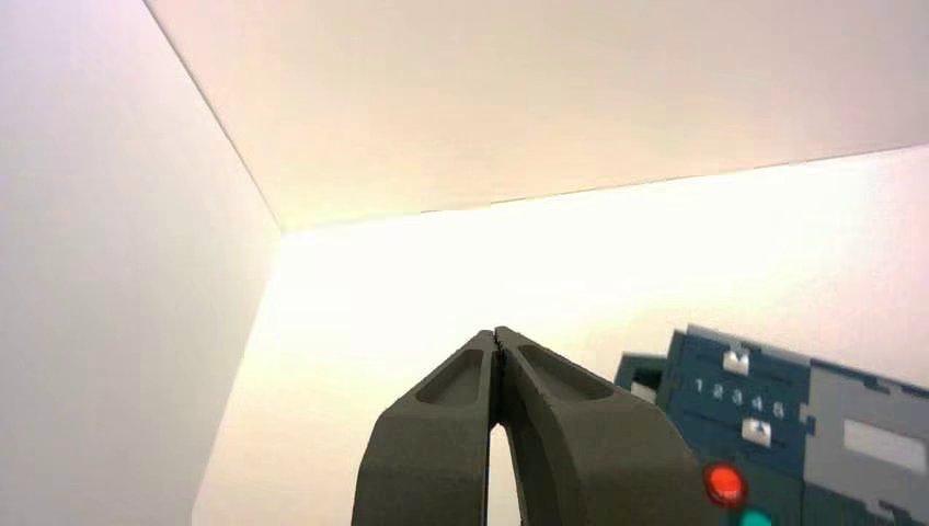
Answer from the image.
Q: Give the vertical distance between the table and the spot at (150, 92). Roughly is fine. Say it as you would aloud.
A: Twenty-nine centimetres.
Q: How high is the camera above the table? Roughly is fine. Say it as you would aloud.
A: Fifty centimetres.
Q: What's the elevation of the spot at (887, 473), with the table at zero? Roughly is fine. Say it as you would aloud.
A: Nine centimetres.
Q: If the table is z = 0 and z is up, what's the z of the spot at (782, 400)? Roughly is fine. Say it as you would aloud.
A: Nine centimetres.
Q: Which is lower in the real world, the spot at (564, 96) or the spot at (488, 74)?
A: The spot at (564, 96).
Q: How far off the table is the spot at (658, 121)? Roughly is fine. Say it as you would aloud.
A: Ten centimetres.
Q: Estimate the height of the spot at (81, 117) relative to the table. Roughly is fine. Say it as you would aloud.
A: Thirty-two centimetres.
